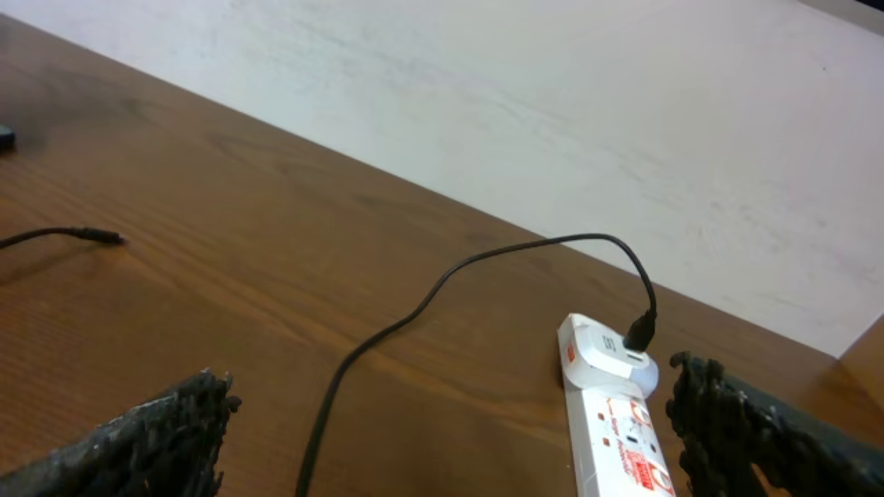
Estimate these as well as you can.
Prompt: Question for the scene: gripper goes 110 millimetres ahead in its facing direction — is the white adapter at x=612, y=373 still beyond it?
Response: Yes.

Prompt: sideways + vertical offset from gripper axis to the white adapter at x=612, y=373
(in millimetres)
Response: 130 to the right; 155 down

